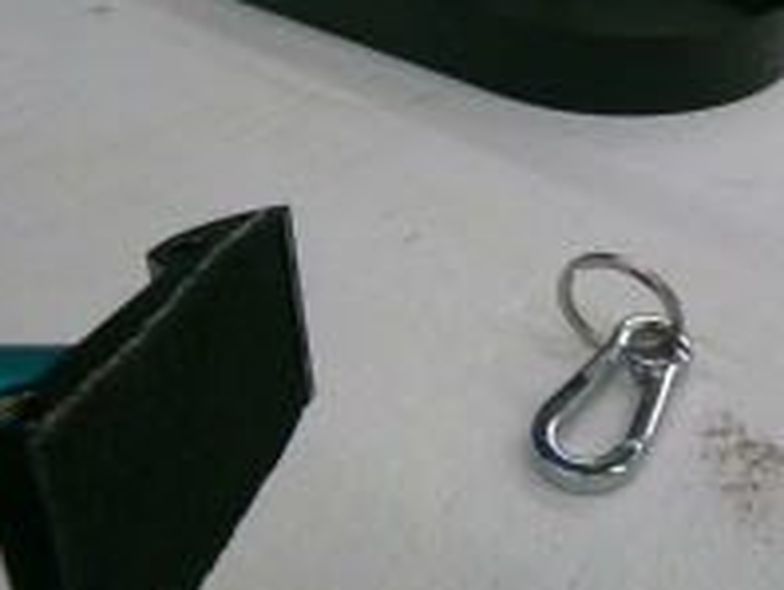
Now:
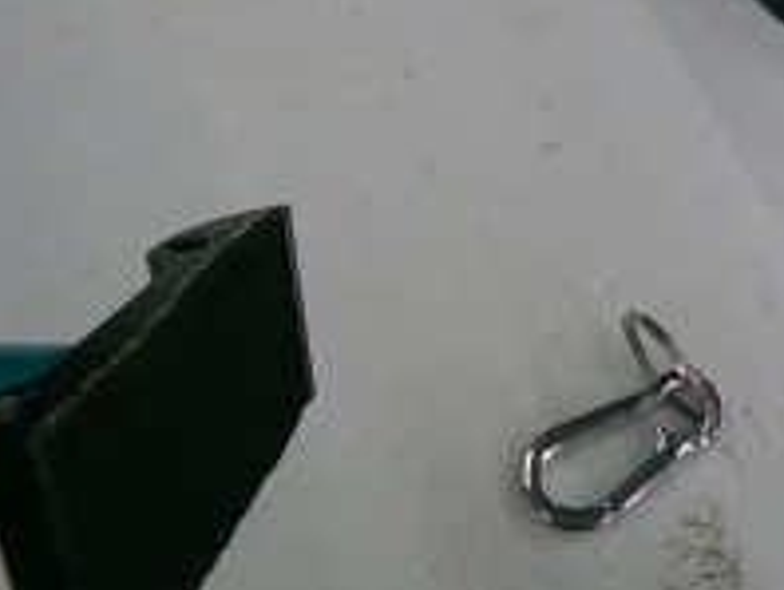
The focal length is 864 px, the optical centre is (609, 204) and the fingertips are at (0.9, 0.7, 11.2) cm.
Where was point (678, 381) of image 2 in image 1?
[631, 328]
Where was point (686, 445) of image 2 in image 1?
[669, 368]
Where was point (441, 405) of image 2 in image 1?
[421, 447]
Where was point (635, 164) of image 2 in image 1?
[495, 224]
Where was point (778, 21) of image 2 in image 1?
[553, 111]
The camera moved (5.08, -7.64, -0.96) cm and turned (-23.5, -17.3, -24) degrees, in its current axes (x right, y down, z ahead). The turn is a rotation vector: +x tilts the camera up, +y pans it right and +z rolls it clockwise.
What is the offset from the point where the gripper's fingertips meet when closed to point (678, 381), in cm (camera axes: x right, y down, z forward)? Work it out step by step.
Same point in image 1: (631, 328)
Lens distortion: small
With the camera's turn undone = (631, 328) rotated by (23.5, 17.3, 24) degrees = (922, 29)
Parallax in y = 29 - 381 = -352 px
Pixels from centre = 29 - 204 = -175 px
Depth = (focal length * move down - pixels from centre * move ahead) / parallax = (864 * (-7.64) - (-175) * (-0.96)) / (-352) = (-6600.96 - 168) / (-352) = -6768.96 / (-352) = 19.2 cm
Right of the camera = (x - centre x) * depth / focal length = (678 - 609) * 19.2 / 864 = 1.5 cm
Down from the camera = (y - centre y) * depth / focal length = (381 - 204) * 19.2 / 864 = 3.9 cm
Offset = (right, down, depth) - fingertips = (1.5, 3.9, 19.2) - (0.9, 0.7, 11.2) = (0.6, 3.2, 8.0) cm
If I closed now, would that point be between the fingertips? no
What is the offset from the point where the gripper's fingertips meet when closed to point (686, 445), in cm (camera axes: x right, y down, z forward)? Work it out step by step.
Same point in image 1: (669, 368)
Lens distortion: small
With the camera's turn undone = (669, 368) rotated by (23.5, 17.3, 24) degrees = (939, 85)
Parallax in y = 85 - 445 = -360 px
Pixels from centre = 85 - 204 = -119 px
Depth = (focal length * move down - pixels from centre * move ahead) / parallax = (864 * (-7.64) - (-119) * (-0.96)) / (-360) = (-6600.96 - 114.24) / (-360) = -6715.2 / (-360) = 18.7 cm
Right of the camera = (x - centre x) * depth / focal length = (686 - 609) * 18.7 / 864 = 1.7 cm
Down from the camera = (y - centre y) * depth / focal length = (445 - 204) * 18.7 / 864 = 5.2 cm
Offset = (right, down, depth) - fingertips = (1.7, 5.2, 18.7) - (0.9, 0.7, 11.2) = (0.8, 4.5, 7.5) cm
If I closed now, would that point be between the fingertips? no
